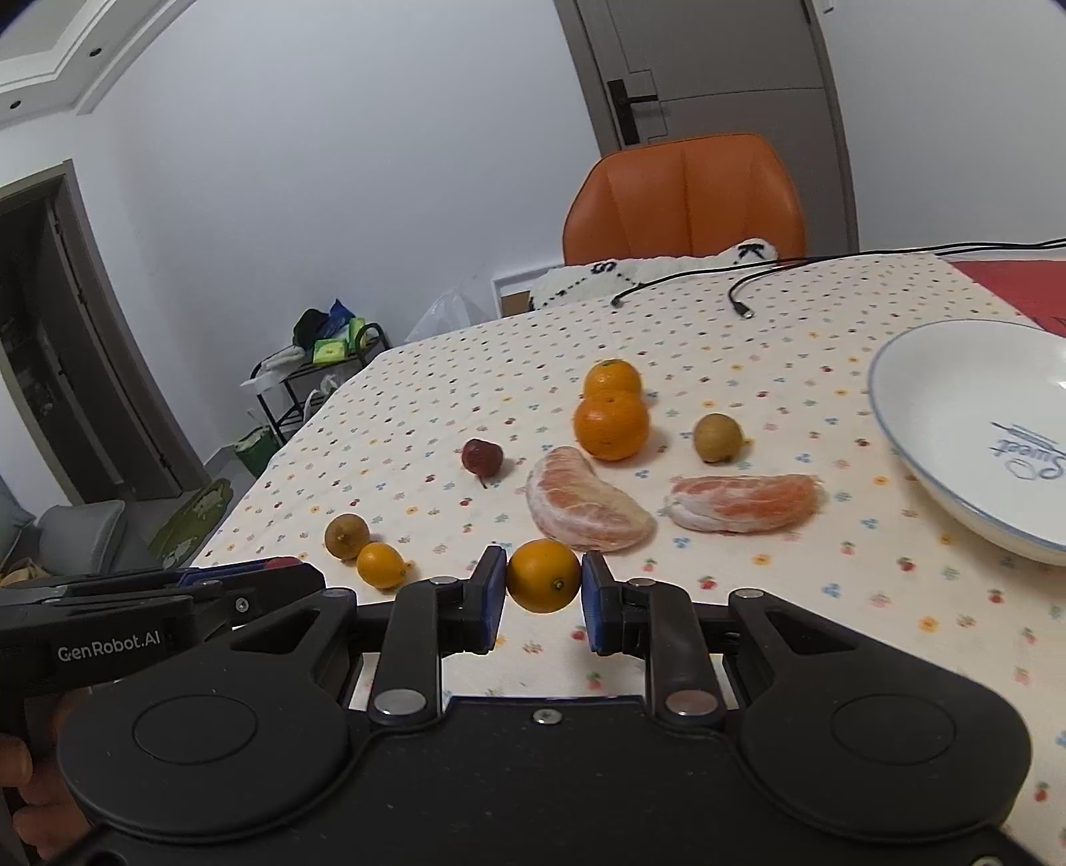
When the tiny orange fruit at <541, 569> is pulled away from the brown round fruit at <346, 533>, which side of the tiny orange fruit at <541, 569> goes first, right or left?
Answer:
right
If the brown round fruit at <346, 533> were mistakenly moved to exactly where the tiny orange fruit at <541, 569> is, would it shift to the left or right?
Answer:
right
